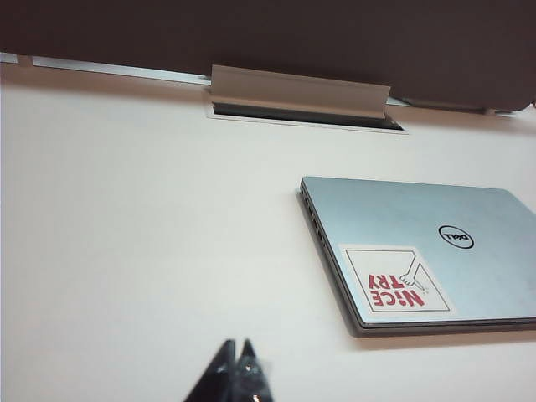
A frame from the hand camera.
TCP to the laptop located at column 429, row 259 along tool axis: 0.26 m
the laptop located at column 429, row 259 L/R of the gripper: Right
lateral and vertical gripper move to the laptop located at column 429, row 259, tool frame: Right by 0.17 m; down by 0.17 m
